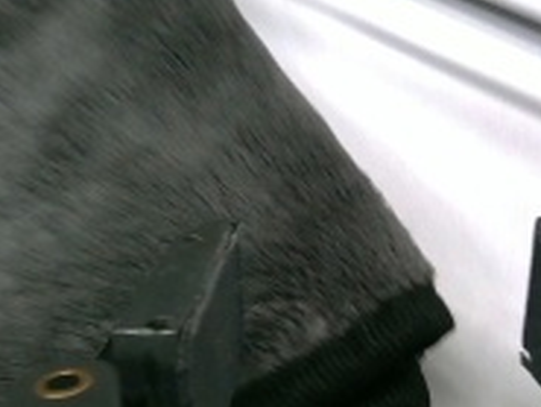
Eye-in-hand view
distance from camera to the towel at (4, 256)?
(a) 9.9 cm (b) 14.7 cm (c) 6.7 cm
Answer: b
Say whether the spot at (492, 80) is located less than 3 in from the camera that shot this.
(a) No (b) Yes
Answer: a
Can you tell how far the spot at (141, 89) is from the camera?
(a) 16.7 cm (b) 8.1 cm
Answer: a
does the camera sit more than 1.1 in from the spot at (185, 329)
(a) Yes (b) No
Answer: a
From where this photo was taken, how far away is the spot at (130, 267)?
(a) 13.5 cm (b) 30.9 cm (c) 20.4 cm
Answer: a
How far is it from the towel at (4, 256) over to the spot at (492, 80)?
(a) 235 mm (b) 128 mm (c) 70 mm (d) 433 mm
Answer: b
